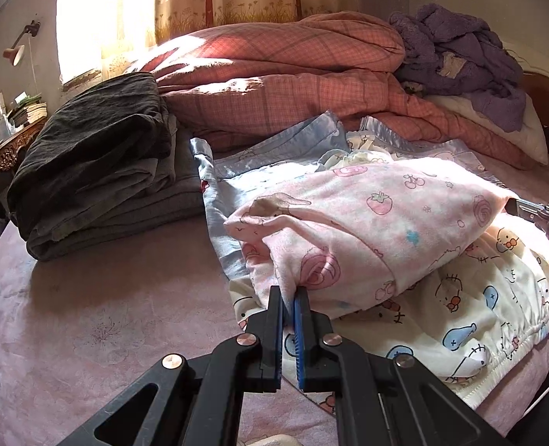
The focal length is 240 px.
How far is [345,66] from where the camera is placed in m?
0.433

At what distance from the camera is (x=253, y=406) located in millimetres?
117

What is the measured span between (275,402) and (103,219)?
0.881 feet

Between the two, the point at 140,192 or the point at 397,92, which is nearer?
the point at 140,192

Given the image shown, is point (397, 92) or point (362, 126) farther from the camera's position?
point (397, 92)

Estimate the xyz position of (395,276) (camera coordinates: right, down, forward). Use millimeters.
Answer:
(74, 32, 129)

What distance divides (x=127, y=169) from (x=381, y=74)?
56.6 centimetres

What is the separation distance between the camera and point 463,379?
0.298 ft

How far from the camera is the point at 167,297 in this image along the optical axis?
187 mm

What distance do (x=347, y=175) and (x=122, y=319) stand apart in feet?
0.736

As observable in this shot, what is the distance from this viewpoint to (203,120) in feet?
1.284

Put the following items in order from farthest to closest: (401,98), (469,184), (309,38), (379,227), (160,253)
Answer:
(401,98) > (309,38) > (160,253) > (469,184) > (379,227)

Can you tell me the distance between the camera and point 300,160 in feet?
1.226

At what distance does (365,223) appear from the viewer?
5.48 inches

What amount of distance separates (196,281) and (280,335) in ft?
0.450

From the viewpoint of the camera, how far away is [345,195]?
156mm

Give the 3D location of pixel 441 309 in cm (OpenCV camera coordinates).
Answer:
(13.2, 6.8, 14.6)

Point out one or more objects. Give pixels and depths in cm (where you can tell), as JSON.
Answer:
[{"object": "bed sheet", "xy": [90, 321], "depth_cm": 16.1}, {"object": "quilt", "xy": [285, 76], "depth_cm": 38.1}, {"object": "pants", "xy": [362, 224], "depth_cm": 13.8}, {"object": "folded clothes", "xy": [99, 165], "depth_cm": 19.3}, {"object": "cream cartoon-cat blanket", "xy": [490, 294]}]
